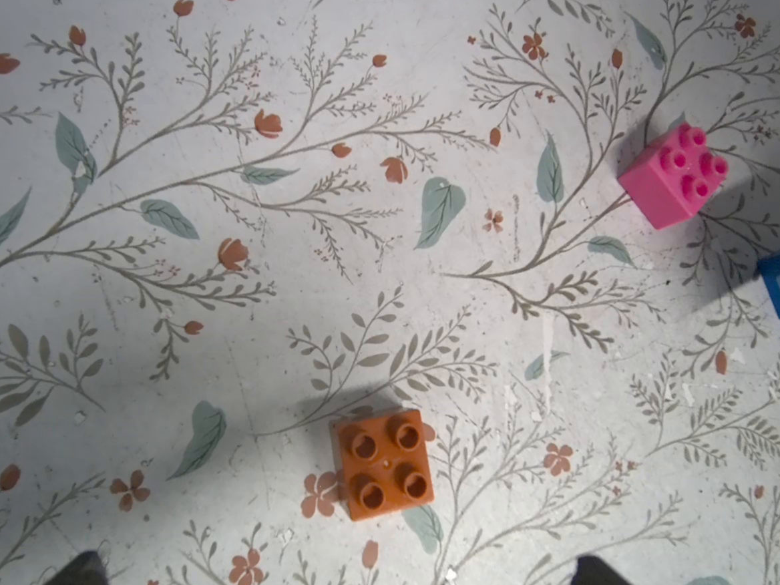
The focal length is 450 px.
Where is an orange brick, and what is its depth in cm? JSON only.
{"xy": [384, 467], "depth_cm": 16.0}
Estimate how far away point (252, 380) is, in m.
0.172
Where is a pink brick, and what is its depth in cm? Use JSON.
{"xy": [674, 175], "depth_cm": 20.3}
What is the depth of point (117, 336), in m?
0.163
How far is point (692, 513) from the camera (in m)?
0.208
